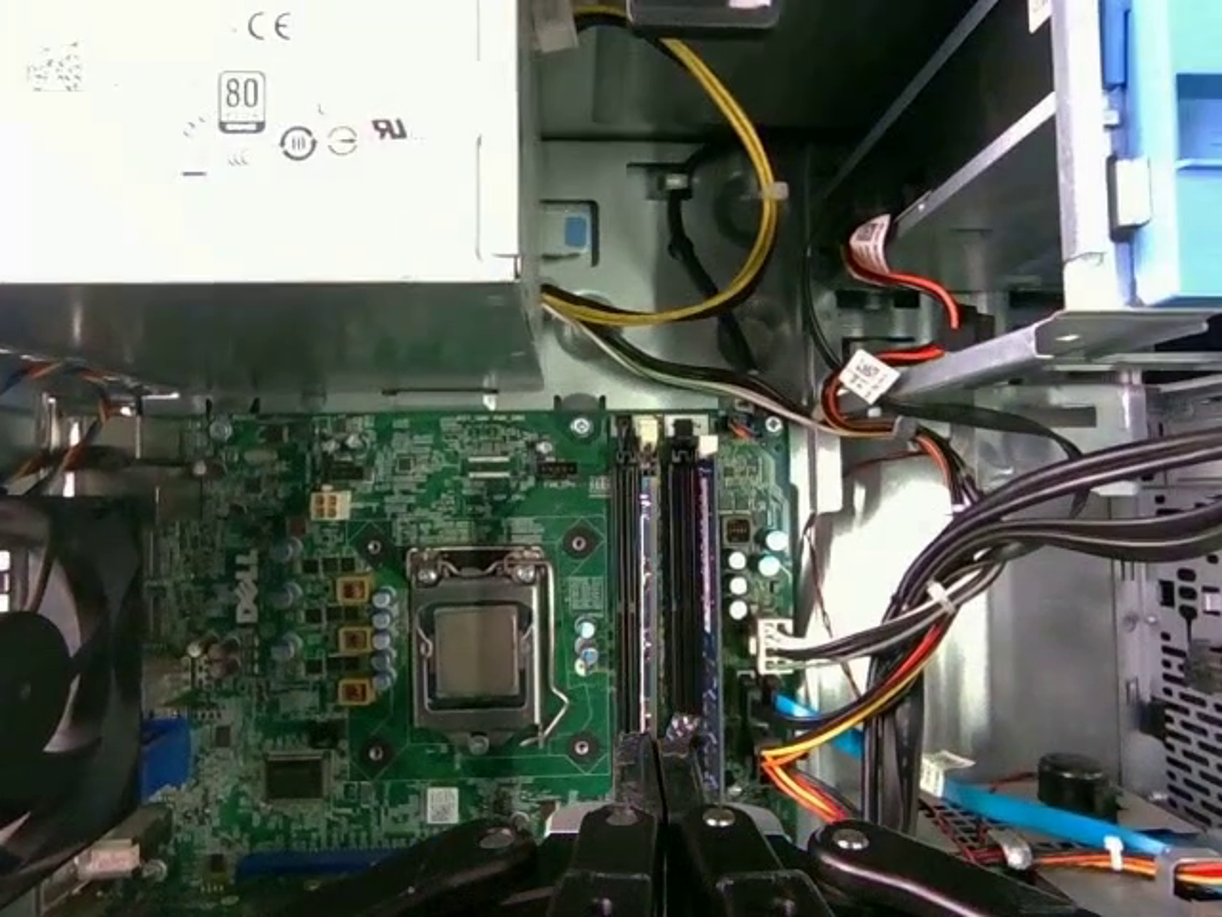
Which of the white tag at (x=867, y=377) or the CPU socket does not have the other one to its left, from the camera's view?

the CPU socket

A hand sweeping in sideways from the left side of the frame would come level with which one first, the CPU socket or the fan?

the fan

